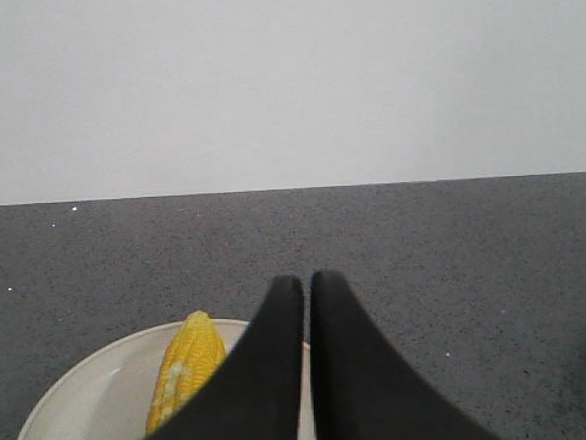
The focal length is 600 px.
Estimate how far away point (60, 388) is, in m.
0.377
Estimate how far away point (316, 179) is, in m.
0.707
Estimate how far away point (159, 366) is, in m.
0.414
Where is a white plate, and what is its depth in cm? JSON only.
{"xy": [88, 419], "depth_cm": 37.0}
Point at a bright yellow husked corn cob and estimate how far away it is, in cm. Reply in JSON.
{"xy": [193, 356], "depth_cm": 37.3}
